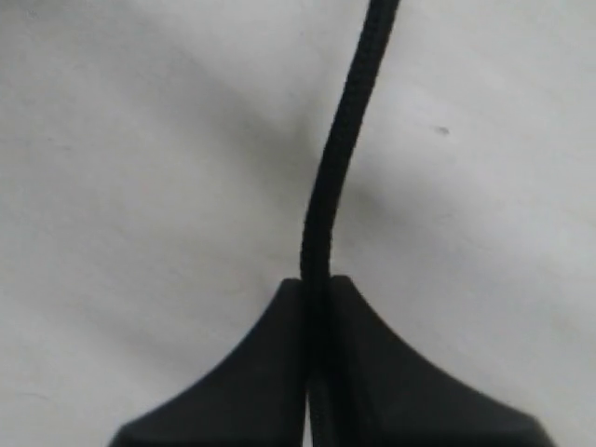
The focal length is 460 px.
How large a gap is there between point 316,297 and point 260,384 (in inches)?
1.82

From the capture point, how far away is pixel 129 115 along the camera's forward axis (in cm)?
13.4

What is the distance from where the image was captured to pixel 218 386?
6.8cm

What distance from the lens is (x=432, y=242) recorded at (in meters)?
0.146

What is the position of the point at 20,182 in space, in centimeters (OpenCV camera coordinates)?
(-8.3, -0.7, 13.9)

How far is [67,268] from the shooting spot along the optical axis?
14.8 cm

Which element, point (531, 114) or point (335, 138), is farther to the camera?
point (531, 114)

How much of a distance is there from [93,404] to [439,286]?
0.126 metres

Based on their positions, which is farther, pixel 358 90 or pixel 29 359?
pixel 29 359

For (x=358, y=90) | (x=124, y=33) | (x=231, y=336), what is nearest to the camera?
(x=358, y=90)

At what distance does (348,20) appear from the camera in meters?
0.127

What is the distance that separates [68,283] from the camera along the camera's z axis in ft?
0.489

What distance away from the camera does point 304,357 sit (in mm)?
98

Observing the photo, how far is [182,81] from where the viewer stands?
5.16 inches

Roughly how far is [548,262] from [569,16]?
0.240 ft

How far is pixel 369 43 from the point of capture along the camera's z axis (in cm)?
10.7

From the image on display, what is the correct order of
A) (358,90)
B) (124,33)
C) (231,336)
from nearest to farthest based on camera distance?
(358,90) < (124,33) < (231,336)

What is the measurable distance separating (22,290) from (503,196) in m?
0.155

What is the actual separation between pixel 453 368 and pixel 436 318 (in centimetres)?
2.0

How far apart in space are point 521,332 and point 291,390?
0.118 meters

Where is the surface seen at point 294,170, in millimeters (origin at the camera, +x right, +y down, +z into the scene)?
(-1, -11, 139)

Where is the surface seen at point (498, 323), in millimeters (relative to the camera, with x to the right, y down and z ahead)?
(67, 39, 154)

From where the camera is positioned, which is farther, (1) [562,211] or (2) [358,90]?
(1) [562,211]
